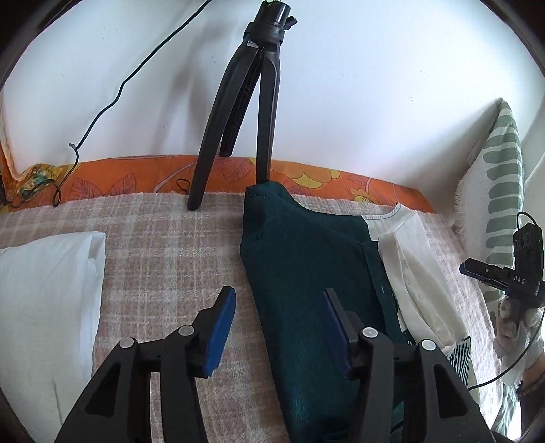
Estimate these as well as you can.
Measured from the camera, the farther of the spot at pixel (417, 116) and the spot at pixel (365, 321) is the spot at pixel (417, 116).
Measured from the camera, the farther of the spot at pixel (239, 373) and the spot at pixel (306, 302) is the spot at pixel (306, 302).
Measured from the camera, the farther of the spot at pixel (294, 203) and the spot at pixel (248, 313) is the spot at pixel (294, 203).
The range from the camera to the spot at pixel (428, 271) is 23.9 cm.
